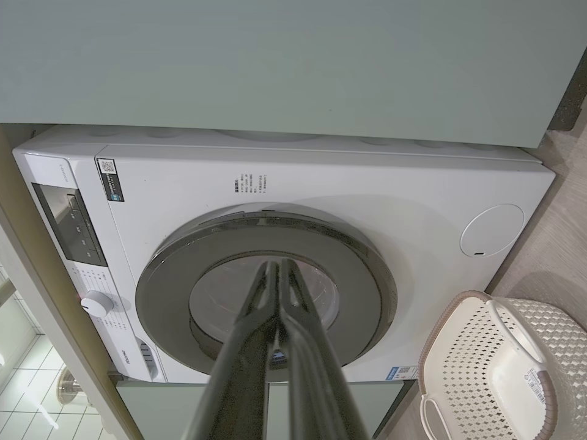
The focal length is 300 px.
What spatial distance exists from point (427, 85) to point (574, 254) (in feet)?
1.191

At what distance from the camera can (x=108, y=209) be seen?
454 mm

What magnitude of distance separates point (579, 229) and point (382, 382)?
1.913 ft

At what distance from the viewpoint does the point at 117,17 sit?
0.313 meters

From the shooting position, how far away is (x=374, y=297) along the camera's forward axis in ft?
1.794

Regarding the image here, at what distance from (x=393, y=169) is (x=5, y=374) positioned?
5.589 ft

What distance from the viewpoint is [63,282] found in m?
0.547

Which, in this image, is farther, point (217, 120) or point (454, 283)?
point (454, 283)

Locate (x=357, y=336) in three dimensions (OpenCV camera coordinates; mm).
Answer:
(131, 242, 623)

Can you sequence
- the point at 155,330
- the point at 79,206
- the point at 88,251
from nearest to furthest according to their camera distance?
the point at 79,206, the point at 88,251, the point at 155,330

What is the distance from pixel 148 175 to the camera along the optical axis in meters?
0.421

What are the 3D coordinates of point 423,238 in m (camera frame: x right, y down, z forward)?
(0.221, 0.032, 0.521)

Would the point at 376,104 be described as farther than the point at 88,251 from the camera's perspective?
No

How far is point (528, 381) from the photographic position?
0.531 metres

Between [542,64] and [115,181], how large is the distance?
0.605m

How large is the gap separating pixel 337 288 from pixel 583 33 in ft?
1.631

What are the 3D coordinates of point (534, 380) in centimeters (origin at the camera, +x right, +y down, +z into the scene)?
(40.9, 27.3, 51.0)

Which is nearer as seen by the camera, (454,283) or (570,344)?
(570,344)

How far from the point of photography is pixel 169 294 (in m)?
0.534

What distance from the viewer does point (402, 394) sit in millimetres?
864

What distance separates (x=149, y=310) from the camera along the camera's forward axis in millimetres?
541

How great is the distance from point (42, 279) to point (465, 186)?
740mm

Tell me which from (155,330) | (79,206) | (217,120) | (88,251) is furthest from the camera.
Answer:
(155,330)
